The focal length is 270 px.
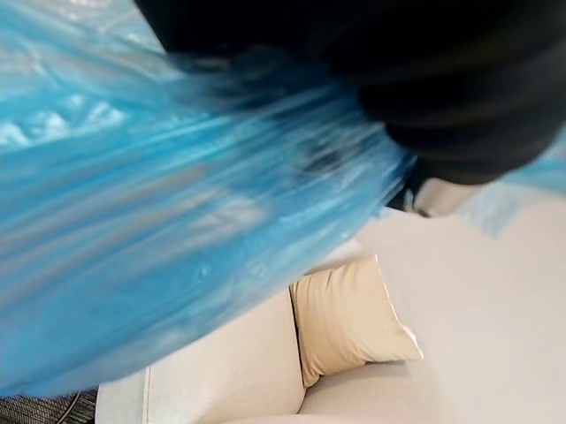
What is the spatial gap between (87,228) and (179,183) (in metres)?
0.037

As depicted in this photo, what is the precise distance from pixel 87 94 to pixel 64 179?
0.031 metres

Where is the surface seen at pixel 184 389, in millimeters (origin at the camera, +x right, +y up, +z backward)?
(-182, -287, -454)

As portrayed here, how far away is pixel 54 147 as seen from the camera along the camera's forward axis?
2.81 inches

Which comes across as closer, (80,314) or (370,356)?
(80,314)

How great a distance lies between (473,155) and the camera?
0.064 meters

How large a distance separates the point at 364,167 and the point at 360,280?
799mm

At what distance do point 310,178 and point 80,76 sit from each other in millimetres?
82

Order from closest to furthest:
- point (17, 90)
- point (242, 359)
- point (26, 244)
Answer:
point (26, 244)
point (17, 90)
point (242, 359)

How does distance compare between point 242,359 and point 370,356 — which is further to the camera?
point 370,356

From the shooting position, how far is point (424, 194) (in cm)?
10.7

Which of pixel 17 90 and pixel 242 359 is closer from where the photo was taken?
pixel 17 90

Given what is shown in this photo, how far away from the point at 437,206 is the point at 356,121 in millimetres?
64

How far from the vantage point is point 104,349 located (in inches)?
2.69

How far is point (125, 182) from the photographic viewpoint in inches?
2.74

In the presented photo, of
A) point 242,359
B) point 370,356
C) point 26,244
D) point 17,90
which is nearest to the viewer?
point 26,244

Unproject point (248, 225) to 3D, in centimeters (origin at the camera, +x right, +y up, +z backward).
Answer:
(-1.2, -0.2, -7.2)

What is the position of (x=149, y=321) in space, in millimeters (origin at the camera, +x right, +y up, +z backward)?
(-38, -27, -71)

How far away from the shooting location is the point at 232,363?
549 millimetres

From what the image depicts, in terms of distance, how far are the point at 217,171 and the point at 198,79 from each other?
22 mm

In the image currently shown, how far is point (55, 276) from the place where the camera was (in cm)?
6.4

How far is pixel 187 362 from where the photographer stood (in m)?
0.476

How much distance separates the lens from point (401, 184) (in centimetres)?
10.5
